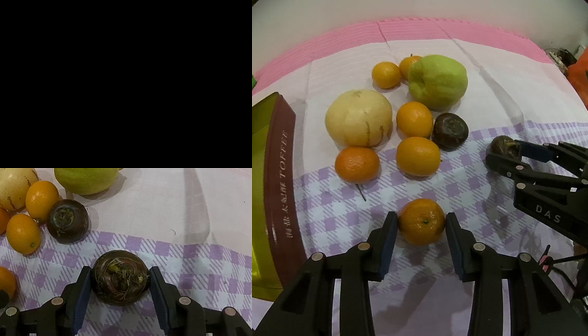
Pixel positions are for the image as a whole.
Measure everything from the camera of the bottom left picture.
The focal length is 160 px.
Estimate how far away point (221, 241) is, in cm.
11.9
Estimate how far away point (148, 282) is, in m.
0.107
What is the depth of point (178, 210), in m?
0.146
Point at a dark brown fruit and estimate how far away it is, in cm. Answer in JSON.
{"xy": [120, 278], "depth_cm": 9.9}
